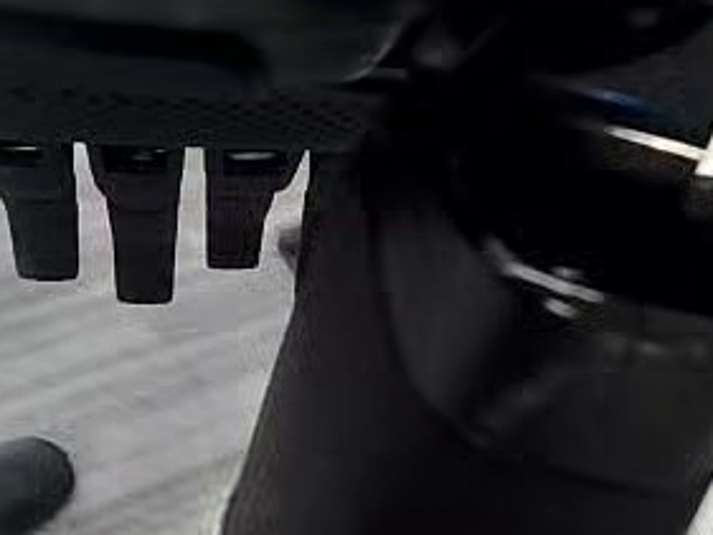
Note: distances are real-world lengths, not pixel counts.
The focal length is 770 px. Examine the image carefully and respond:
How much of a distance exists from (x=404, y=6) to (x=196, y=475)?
562mm

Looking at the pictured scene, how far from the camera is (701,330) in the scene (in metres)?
0.071

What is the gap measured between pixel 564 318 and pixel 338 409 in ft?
0.078

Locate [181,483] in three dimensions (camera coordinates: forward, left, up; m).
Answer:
(0.574, 0.135, -0.166)

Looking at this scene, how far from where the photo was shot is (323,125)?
0.260 feet

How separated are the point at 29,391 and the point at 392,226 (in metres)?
0.546

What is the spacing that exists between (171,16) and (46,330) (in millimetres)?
554

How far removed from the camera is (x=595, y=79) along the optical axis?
0.073 m

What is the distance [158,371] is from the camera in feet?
1.928

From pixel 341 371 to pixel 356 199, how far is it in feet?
0.057

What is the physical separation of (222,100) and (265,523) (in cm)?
4.8

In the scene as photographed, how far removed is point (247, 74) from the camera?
0.069m

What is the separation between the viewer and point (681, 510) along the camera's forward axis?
7.8 centimetres

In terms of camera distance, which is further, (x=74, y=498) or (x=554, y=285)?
(x=74, y=498)

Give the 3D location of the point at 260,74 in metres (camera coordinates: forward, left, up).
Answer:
(0.070, 0.009, 0.018)

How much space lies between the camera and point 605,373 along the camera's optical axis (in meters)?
0.071

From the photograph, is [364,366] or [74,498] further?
[74,498]

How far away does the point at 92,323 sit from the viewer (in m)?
0.578

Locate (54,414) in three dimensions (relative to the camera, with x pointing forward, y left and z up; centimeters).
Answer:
(55.0, 22.7, -11.1)

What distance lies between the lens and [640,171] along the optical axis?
0.249ft
